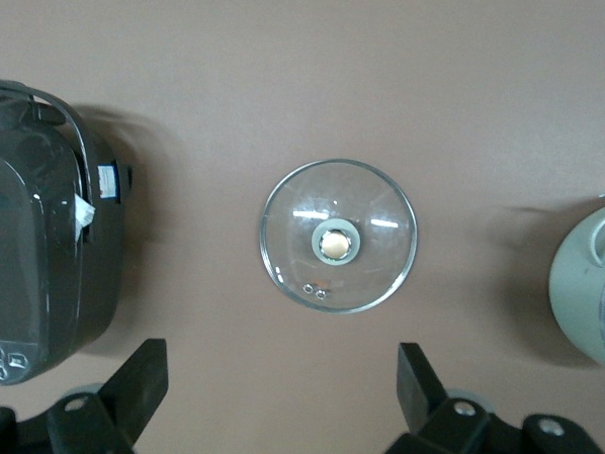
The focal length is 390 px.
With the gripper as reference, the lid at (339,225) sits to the right.
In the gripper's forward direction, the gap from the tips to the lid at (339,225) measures 406 mm.
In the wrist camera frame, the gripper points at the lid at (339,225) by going up.
